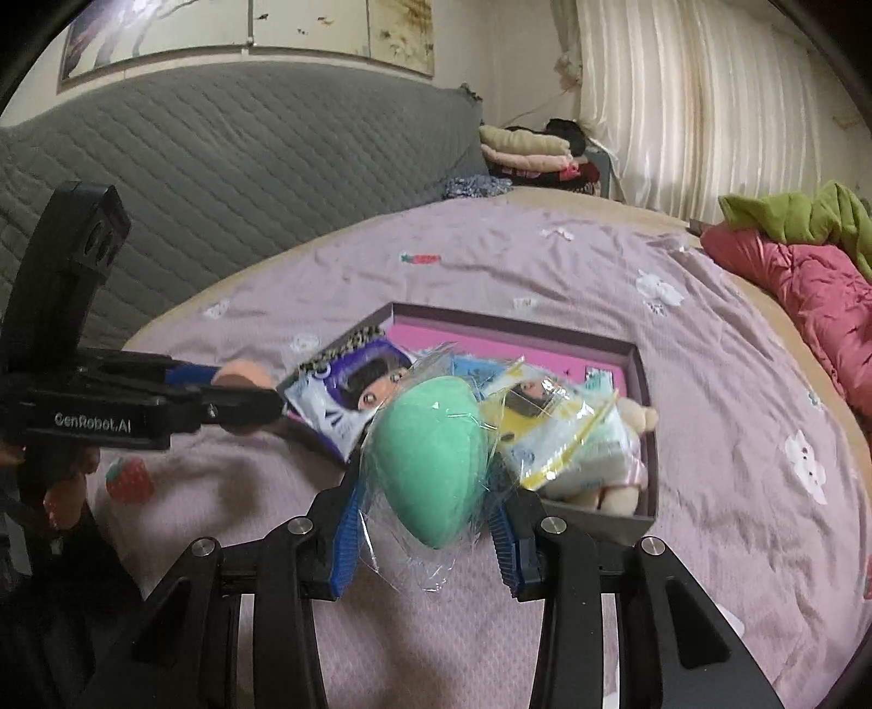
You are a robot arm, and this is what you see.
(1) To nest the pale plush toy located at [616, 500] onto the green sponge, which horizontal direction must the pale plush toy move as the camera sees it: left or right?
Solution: Left
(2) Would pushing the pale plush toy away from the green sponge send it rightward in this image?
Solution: Yes
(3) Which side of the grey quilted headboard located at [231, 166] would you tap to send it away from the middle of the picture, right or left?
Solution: Right
